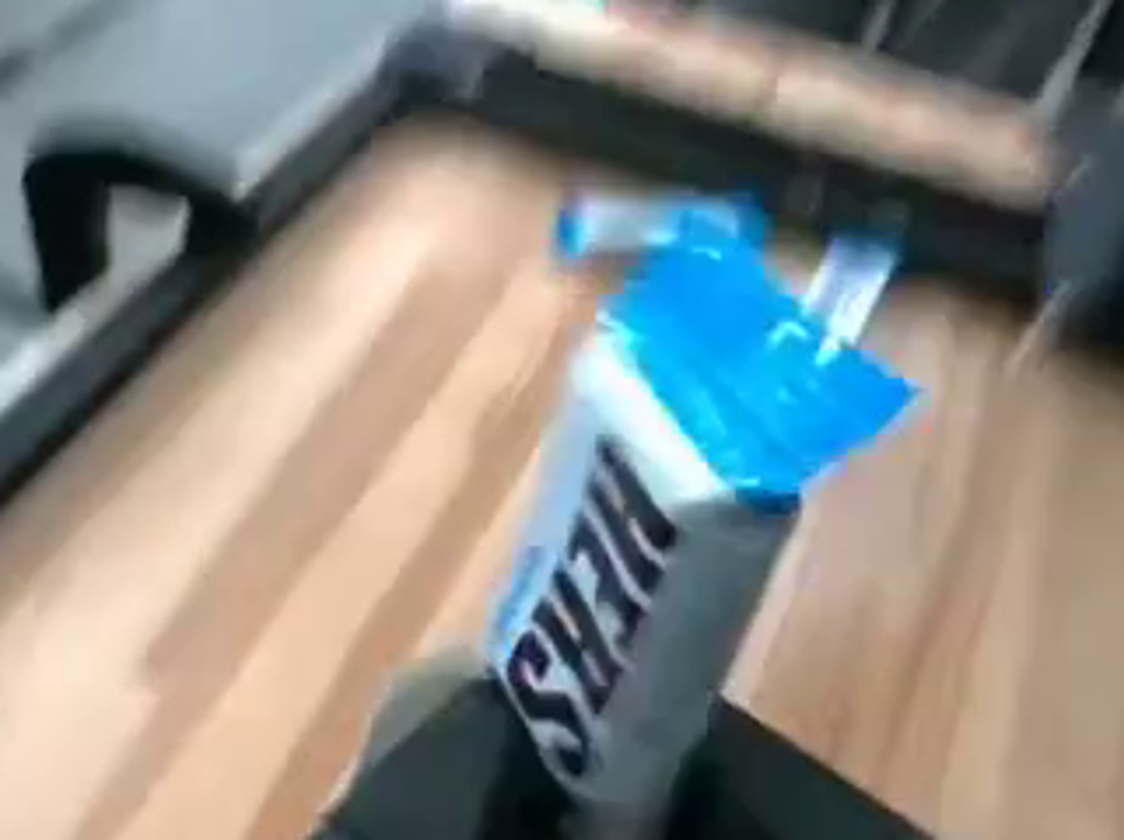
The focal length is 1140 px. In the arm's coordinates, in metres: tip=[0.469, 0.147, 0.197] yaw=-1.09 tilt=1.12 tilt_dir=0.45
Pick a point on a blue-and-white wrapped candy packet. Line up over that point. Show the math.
Blue-and-white wrapped candy packet: at (660, 551)
Where the gripper would land: (595, 738)
Error right in the picture ≈ -0.002 m
Error up in the picture ≈ -0.009 m, ignoring height (the point only appears above the landing spot because of the viewpoint)
Picture right, in the arm's axes = (cos(yaw), sin(yaw)) = (cos(-1.09), sin(-1.09)) = (0.462, -0.887)
Picture up, in the arm's axes = (-sin(yaw), cos(yaw)) = (0.887, 0.462)
Move = error right × picture right + error up × picture up = -0.002 × (0.462, -0.887) + (-0.009) × (0.887, 0.462) = (-0.009, -0.002) m
New position = tip + move = (0.469, 0.147) + (-0.009, -0.002) = (0.460, 0.145) m
Length of the move = √((-0.009)² + (-0.002)²) = 0.009 m
Lined up before moving (within 0.02 m)? 0.009 < 0.02, so yes
